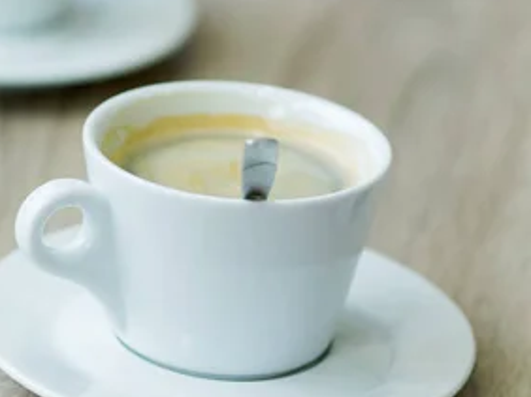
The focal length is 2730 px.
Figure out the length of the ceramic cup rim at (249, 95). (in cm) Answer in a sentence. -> The longest measurement of the ceramic cup rim at (249, 95) is around 8.9 centimeters.
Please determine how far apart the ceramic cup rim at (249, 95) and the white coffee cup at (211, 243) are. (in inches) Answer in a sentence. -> From the ceramic cup rim at (249, 95) to the white coffee cup at (211, 243) it is 3.3 inches.
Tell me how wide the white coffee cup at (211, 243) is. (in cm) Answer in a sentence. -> In reality, the white coffee cup at (211, 243) is 8.1 centimeters wide.
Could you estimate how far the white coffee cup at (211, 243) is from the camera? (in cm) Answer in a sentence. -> The z-distance from the camera to the white coffee cup at (211, 243) is 75.2 centimeters.
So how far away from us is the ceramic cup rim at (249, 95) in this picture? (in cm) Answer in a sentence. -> Measured from the camera, the ceramic cup rim at (249, 95) is 82.3 centimeters away.
